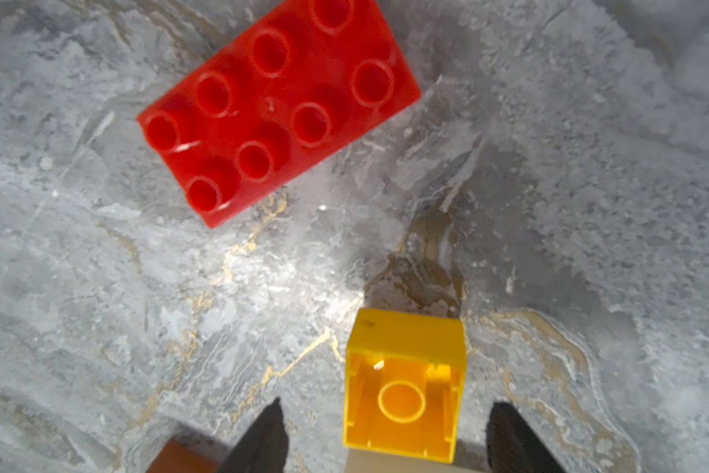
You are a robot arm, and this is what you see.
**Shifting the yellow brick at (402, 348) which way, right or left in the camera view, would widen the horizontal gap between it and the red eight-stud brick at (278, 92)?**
right

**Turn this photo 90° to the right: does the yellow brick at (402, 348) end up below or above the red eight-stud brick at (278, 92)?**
below

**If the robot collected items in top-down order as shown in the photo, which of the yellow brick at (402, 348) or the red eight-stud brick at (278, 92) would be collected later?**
the yellow brick

